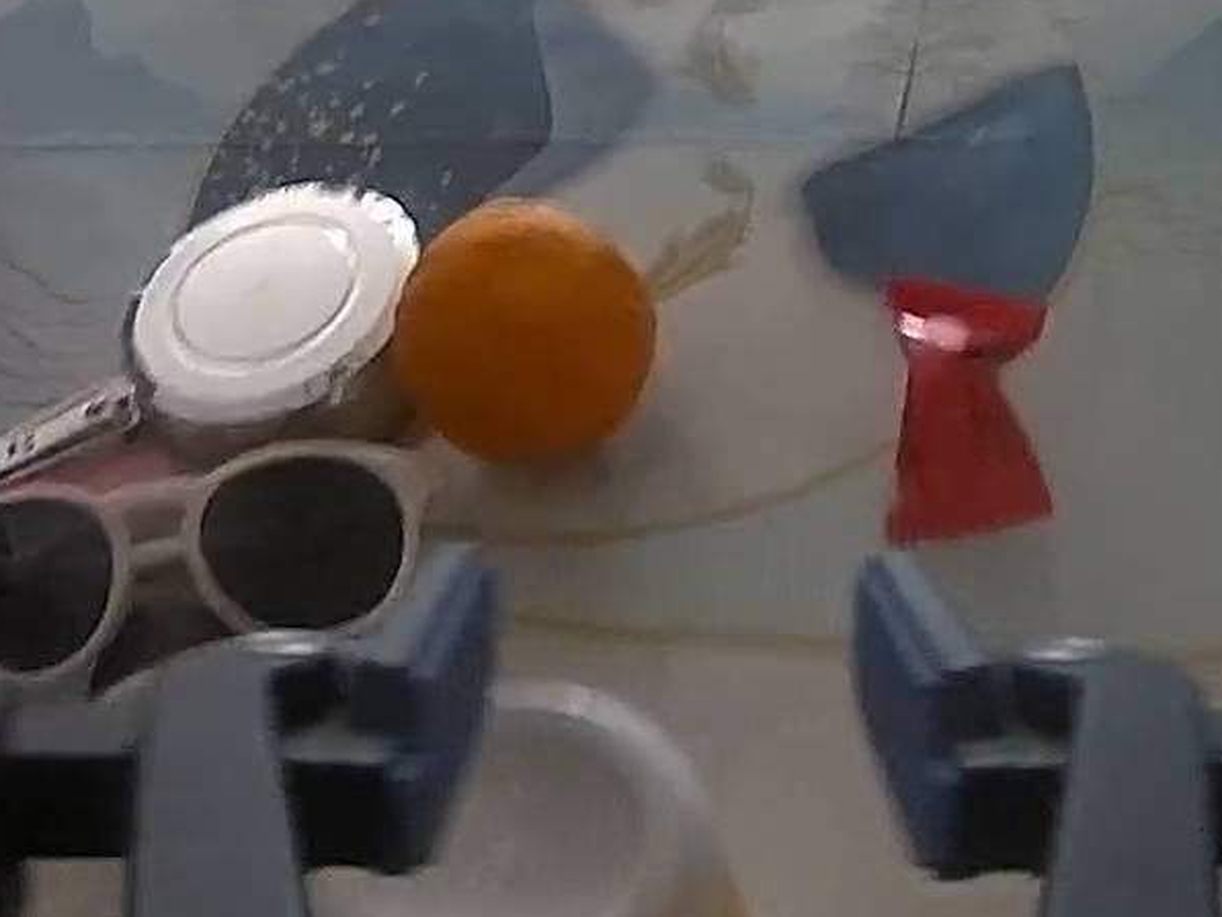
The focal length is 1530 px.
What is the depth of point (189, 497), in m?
0.305
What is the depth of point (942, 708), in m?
0.099
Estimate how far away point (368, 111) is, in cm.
43.4
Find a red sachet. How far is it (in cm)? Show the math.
Pixel: (968, 472)
Opposite edges: (966, 287), (968, 533)
Span in pixels = sqrt((968 - 966)**2 + (533 - 287)**2) = 246 px
True span ~ 5.2 cm
Distance from the camera = focal length * true span / span in pixels = 1530 * 5.2 / 246 = 32.3 cm
